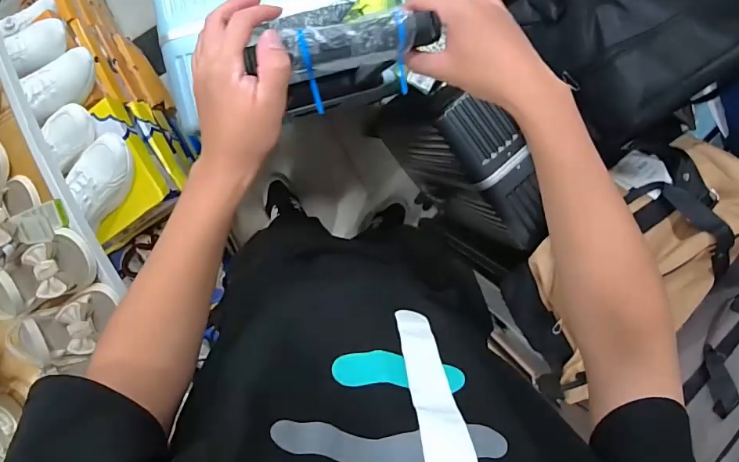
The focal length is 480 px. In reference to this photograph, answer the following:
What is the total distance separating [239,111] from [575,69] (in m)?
0.43

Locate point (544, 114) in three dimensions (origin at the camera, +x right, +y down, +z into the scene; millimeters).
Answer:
(136, -86, 346)

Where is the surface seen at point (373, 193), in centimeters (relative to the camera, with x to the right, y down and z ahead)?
(1.2, -11.1, 141.0)

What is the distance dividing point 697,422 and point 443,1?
736mm

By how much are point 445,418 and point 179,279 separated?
0.719 feet

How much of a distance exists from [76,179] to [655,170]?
923 mm

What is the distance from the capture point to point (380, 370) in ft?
1.14

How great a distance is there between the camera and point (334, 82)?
2.390 feet

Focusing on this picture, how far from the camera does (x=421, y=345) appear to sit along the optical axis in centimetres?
38.8

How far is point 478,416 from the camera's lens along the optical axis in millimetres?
307

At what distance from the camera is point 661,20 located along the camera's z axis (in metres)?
0.47

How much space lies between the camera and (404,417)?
0.30m

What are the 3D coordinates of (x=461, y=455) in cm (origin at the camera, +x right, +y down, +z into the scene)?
(5.7, 14.0, 27.1)

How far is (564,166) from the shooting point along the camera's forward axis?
0.35 meters

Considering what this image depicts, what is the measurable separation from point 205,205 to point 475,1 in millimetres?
274

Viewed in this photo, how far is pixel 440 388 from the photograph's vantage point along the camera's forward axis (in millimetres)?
336

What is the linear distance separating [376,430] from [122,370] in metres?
0.20

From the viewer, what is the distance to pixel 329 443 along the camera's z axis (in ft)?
0.86
